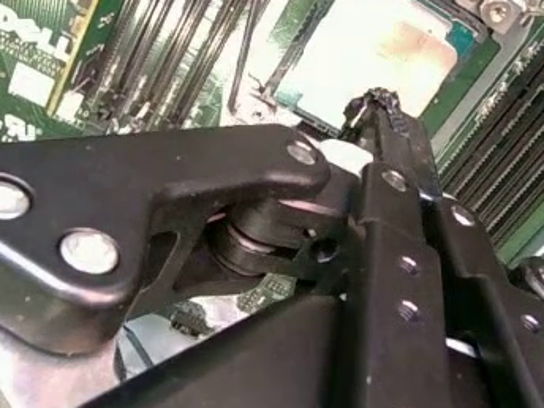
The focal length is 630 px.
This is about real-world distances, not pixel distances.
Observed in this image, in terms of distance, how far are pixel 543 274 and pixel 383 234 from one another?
0.142 feet

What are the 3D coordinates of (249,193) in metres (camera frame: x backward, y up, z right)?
(-0.104, 0.002, -0.004)

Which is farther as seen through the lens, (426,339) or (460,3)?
(460,3)

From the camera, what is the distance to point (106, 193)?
0.084m

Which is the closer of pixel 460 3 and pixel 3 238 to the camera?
pixel 3 238

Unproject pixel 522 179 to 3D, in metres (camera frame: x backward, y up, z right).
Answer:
(-0.218, 0.009, 0.090)

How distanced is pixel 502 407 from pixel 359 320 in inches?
0.96

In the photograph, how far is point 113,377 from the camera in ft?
0.249

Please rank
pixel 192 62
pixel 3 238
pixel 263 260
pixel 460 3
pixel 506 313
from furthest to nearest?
pixel 192 62 > pixel 460 3 > pixel 263 260 > pixel 506 313 > pixel 3 238

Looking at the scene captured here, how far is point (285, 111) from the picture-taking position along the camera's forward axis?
0.212m

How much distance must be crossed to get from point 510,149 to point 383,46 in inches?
2.39

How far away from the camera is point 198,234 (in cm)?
10.6

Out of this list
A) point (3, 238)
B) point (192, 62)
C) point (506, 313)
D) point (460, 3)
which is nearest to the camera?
point (3, 238)

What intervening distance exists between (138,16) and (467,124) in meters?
0.115

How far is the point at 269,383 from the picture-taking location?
74 mm

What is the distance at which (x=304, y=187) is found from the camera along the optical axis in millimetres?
111

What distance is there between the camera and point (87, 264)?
73 millimetres

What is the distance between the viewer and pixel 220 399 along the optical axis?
0.226ft

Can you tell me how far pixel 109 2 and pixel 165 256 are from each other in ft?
0.360

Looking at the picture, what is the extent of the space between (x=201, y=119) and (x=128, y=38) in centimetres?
3.6

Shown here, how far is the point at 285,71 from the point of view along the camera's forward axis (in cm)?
20.4

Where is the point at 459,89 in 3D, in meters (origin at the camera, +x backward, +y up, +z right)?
(-0.205, 0.039, 0.063)
